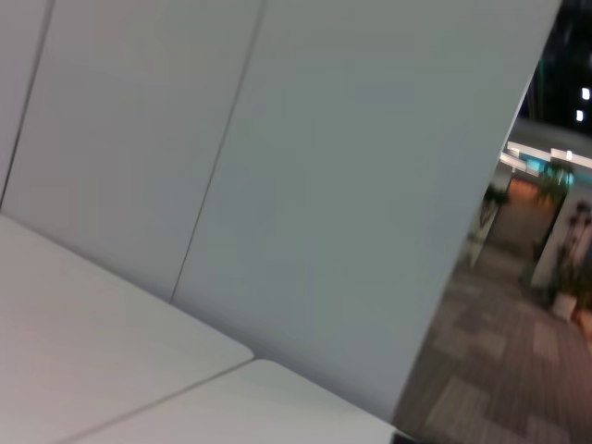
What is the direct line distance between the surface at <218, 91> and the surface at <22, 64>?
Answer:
about 42.1 cm
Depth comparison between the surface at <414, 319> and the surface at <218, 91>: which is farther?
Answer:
the surface at <218, 91>
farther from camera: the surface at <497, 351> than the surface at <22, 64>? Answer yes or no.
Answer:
yes
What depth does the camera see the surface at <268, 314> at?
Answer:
about 84.1 cm
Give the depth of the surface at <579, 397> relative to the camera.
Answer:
about 355.9 cm
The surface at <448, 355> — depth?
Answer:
about 346.5 cm
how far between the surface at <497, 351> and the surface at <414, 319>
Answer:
about 349.6 cm
